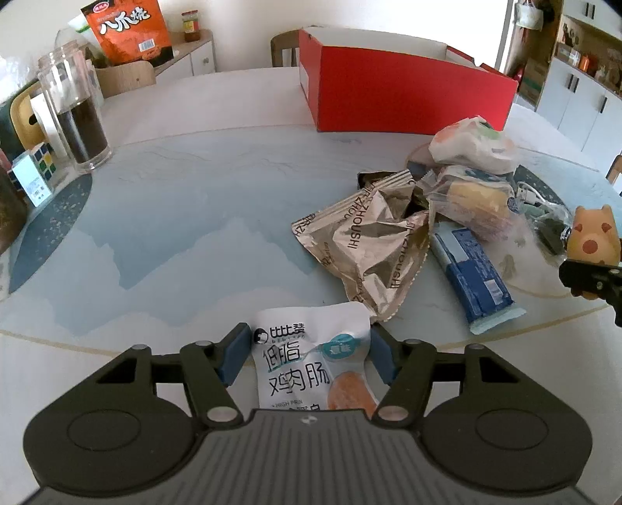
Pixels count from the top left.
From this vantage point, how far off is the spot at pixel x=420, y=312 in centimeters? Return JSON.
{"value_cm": 17.7}
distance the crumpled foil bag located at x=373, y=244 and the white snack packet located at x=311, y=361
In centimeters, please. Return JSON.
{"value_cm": 7.7}
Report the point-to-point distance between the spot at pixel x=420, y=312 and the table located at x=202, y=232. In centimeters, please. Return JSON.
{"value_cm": 17.2}
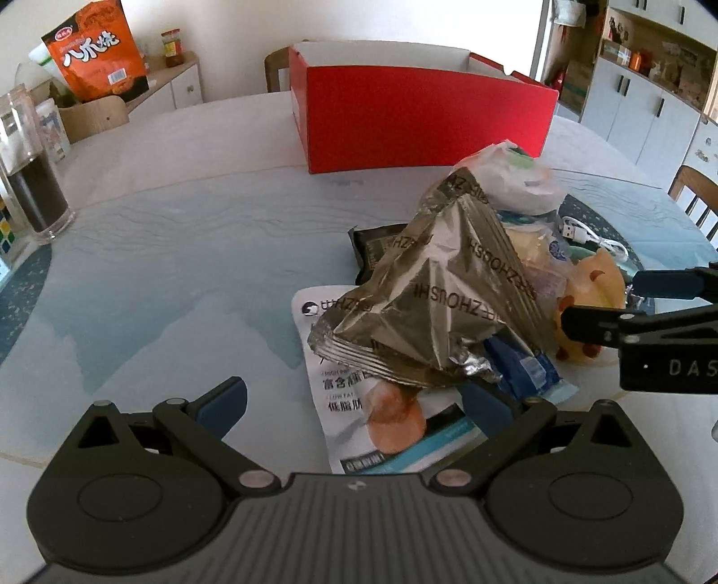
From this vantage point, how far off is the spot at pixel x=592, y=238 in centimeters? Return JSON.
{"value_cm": 25.3}
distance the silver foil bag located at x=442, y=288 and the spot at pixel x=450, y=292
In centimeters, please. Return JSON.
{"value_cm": 0.4}
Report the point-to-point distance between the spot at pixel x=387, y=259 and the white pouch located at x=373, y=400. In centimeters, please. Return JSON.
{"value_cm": 6.5}
